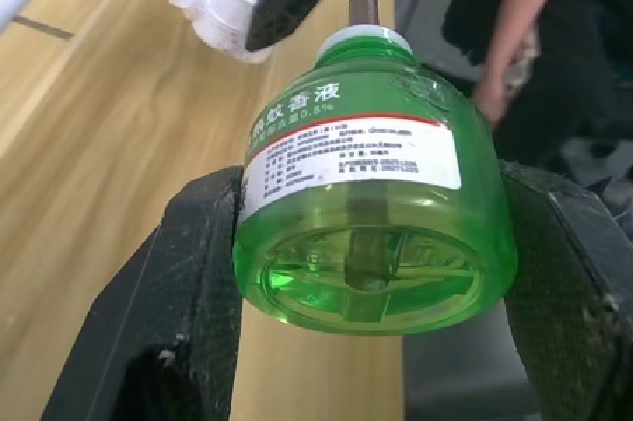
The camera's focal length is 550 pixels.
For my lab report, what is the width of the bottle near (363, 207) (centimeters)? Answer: I'd estimate 5 centimeters.
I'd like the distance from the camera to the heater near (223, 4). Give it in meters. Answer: The heater near (223, 4) sits about 0.31 meters away.
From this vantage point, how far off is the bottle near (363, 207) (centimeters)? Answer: Maybe 7 centimeters.
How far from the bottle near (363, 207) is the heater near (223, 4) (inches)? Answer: Straight line: 10 inches.
